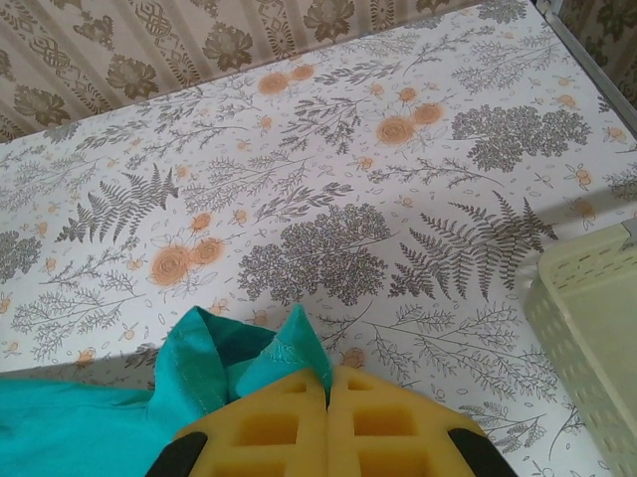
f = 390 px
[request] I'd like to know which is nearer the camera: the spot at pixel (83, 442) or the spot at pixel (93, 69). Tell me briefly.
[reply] The spot at pixel (83, 442), I think.
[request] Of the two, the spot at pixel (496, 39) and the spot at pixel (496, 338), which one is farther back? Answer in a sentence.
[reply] The spot at pixel (496, 39) sits farther back.
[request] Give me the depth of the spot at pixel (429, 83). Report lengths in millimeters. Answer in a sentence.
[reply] I'd say 451 millimetres.
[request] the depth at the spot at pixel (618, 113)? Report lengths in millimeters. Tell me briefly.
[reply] 384 millimetres or so.
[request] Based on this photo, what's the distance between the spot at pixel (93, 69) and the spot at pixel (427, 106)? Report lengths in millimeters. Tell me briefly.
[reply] roughly 437 millimetres
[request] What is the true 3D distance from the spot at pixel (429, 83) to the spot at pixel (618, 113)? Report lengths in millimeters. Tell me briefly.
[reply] Roughly 192 millimetres.
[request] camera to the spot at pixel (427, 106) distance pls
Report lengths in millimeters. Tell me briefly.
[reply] Around 436 millimetres.
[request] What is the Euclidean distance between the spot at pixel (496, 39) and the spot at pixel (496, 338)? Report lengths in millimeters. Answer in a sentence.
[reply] They're about 361 millimetres apart.
